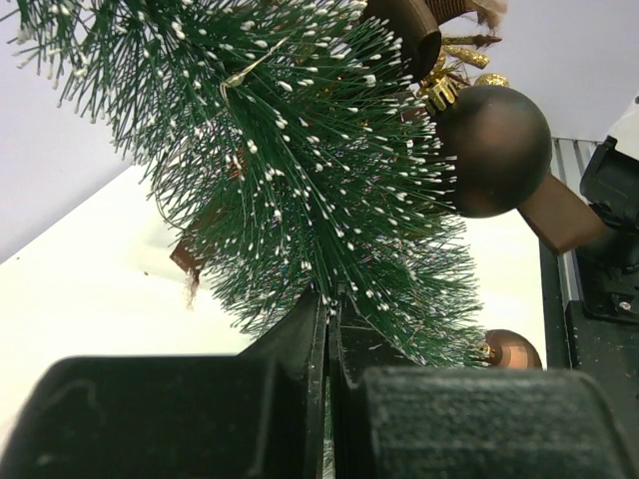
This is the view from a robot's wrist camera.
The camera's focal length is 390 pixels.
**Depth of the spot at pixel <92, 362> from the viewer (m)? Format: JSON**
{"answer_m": 0.034}

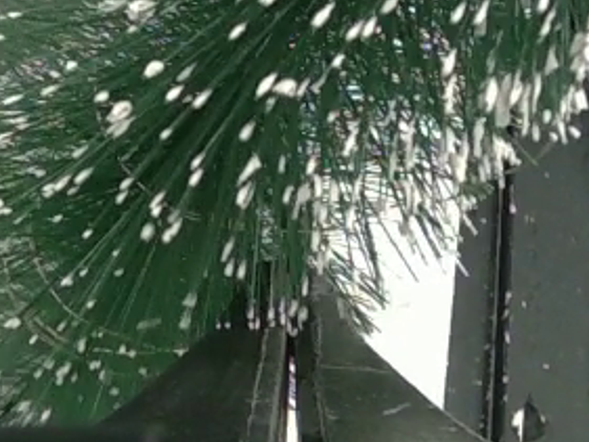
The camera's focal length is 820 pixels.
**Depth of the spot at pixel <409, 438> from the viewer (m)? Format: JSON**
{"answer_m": 0.075}

